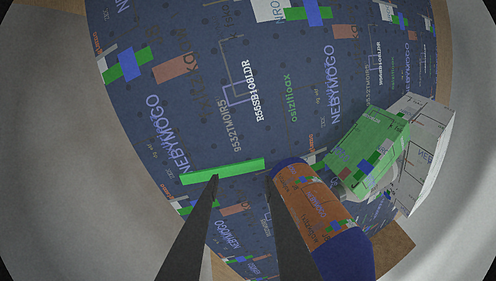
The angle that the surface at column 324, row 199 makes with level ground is 90 deg.
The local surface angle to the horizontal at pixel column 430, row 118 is 90 deg.
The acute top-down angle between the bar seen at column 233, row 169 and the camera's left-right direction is 7 deg.
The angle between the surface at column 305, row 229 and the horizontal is 90 deg.
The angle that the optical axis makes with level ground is 62 deg.
